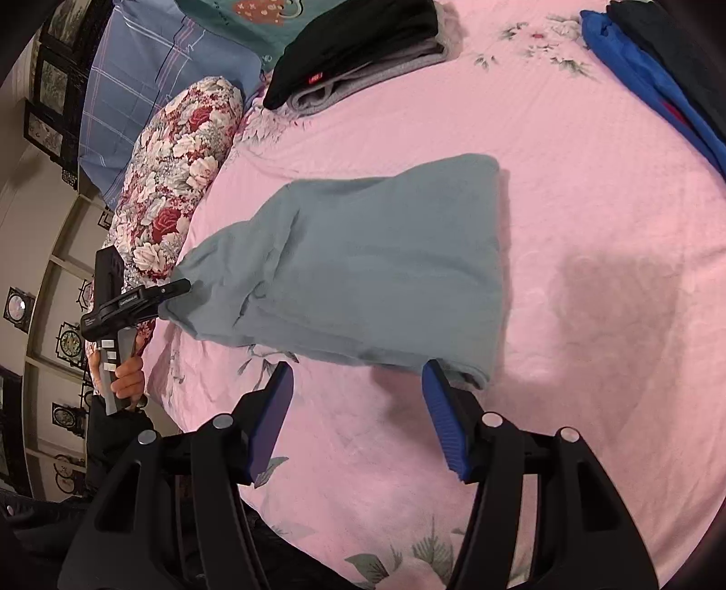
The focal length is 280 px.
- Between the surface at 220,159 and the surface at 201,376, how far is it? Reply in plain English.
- My estimate is 52.5 cm.
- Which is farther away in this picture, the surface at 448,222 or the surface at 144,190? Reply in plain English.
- The surface at 144,190 is further away.
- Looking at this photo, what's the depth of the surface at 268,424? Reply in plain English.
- It's roughly 8.4 cm from the lens.
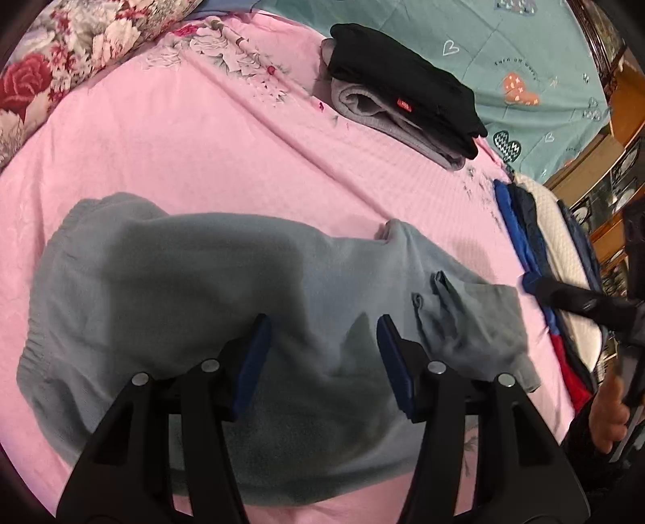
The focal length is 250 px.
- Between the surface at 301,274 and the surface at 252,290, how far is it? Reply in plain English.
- My estimate is 2.6 cm.
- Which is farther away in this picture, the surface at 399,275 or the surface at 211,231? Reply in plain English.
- The surface at 399,275 is further away.
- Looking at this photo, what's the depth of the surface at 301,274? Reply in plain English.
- It's roughly 12.4 cm from the lens.
